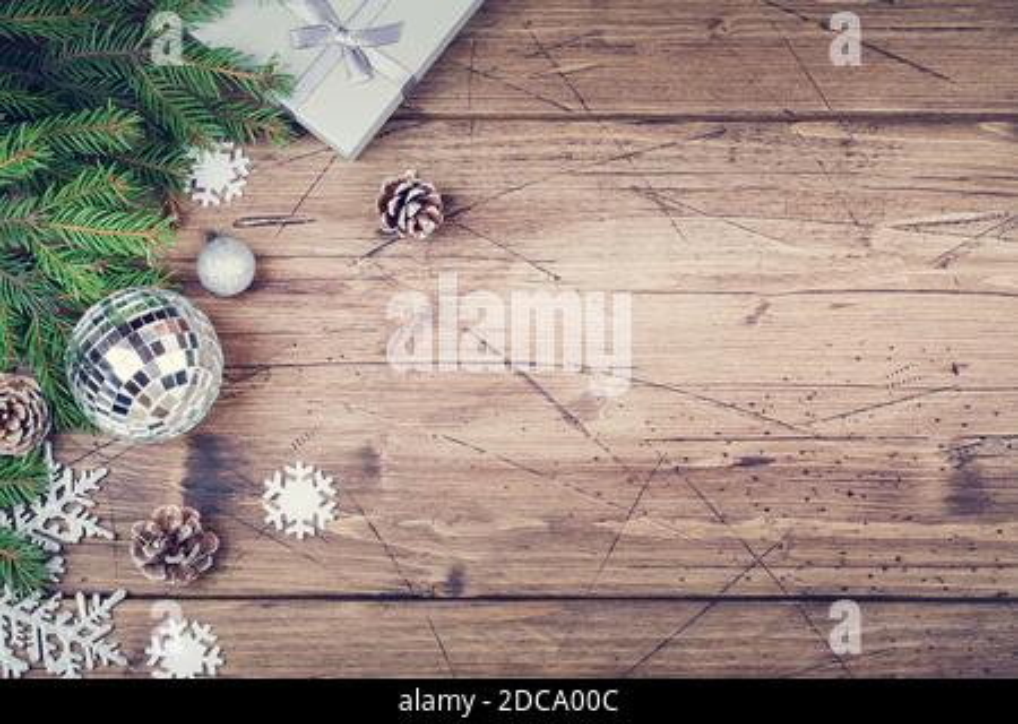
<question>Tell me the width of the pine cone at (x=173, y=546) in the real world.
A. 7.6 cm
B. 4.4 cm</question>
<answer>B.</answer>
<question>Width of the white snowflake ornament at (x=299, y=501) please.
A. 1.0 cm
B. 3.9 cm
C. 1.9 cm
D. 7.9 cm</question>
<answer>B.</answer>
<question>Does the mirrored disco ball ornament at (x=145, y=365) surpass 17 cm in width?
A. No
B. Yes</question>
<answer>A.</answer>
